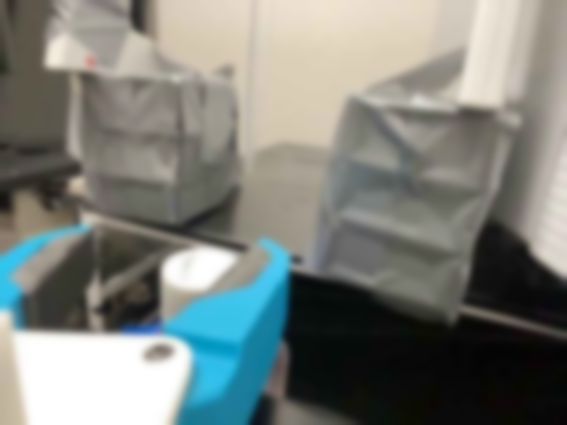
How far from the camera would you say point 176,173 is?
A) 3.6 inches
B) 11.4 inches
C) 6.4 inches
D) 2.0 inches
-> B
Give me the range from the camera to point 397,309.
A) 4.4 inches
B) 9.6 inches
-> B
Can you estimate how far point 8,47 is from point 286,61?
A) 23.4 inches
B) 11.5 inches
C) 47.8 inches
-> A
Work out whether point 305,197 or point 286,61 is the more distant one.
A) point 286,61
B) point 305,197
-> A
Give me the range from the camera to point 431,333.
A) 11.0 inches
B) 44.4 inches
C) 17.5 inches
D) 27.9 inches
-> C
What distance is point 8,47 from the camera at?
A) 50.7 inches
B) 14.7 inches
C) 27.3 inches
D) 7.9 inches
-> B
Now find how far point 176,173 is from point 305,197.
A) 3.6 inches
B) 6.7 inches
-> B
